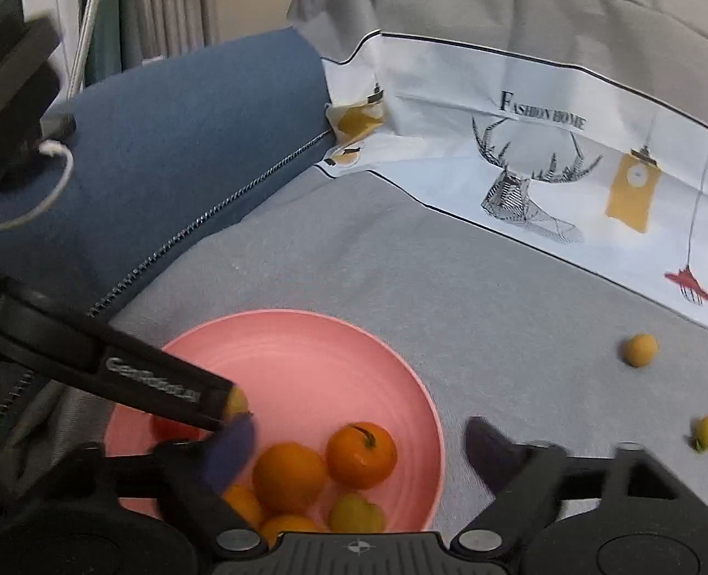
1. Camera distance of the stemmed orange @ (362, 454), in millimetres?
I'd estimate 203 mm.
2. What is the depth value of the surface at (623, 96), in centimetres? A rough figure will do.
40 cm from the camera.
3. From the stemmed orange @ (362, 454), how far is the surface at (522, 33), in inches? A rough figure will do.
About 21 in apart.
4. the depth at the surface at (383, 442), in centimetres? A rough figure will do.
The depth is 21 cm.
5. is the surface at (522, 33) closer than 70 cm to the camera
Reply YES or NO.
YES
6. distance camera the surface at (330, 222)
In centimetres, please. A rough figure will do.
About 40 cm.
